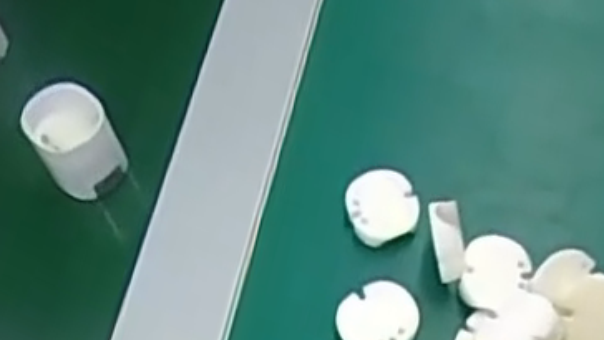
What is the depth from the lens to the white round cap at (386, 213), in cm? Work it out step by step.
Edges: (381, 168), (381, 248)
Actual size across the view ~ 2.9 cm
Size in the image = 248 - 168 = 80 px
Focal length ~ 1060 px
Depth = focal length * actual size / size in the image = 1060 * 2.9 / 80 = 38.4 cm
